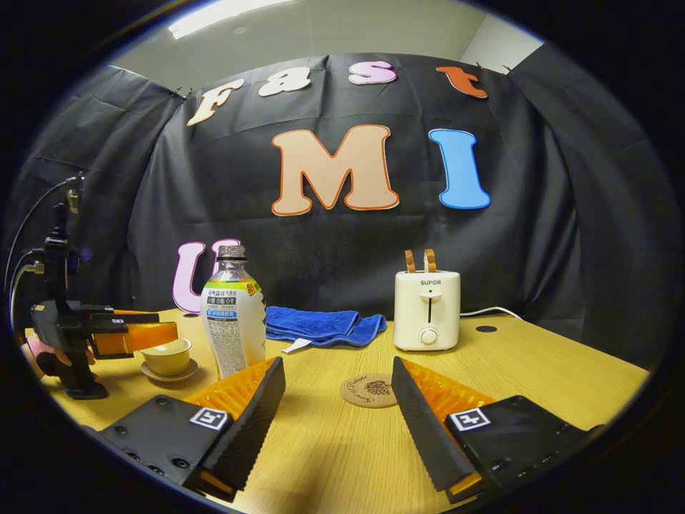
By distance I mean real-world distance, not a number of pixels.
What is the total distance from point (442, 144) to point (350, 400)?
2.458 ft

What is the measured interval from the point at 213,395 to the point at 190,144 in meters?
0.97

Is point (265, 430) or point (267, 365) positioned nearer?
point (265, 430)

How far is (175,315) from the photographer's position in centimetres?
60.5

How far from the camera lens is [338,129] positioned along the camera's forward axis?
24.90 inches

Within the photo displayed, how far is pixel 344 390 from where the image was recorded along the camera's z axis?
26.6 centimetres

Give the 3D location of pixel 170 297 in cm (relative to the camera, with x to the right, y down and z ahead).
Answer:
(-61.5, 15.8, 64.1)

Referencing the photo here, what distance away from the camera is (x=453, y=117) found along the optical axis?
564mm

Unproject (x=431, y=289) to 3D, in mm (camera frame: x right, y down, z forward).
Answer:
(154, 63, 373)

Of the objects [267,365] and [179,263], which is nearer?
[267,365]

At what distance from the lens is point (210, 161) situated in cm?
67.4

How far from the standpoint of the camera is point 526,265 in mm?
535

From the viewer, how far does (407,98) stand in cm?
58.9

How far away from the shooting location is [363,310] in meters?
0.67

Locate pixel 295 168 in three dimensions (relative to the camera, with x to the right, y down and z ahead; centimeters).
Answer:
(-14.6, -31.5, 65.8)

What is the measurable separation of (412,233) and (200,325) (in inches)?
26.44

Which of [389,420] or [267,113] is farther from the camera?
[267,113]

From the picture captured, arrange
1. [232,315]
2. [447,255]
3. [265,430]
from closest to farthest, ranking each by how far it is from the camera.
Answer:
[265,430], [232,315], [447,255]

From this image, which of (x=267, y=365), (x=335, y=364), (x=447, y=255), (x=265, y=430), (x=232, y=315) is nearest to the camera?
(x=265, y=430)

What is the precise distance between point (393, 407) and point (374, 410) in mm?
23

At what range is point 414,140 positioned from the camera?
595mm

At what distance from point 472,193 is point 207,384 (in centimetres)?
78.8

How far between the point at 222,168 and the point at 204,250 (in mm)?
334
